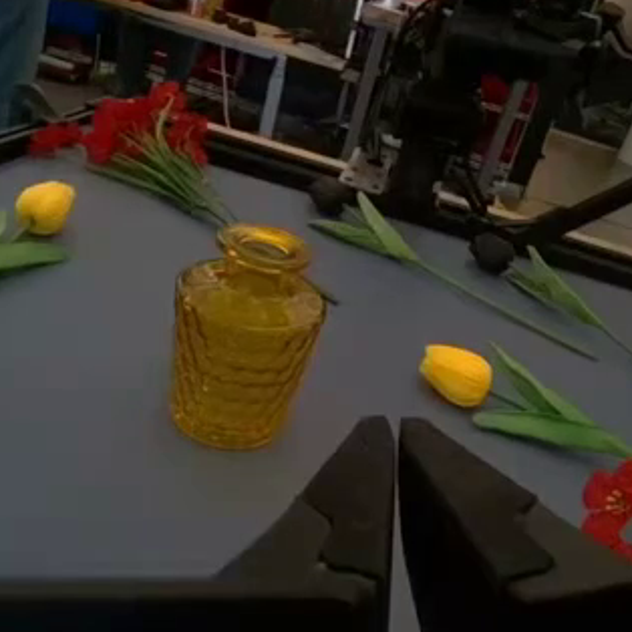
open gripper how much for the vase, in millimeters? 69 millimetres.
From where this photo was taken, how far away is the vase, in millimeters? 296 millimetres.
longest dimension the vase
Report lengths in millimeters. 114 millimetres.
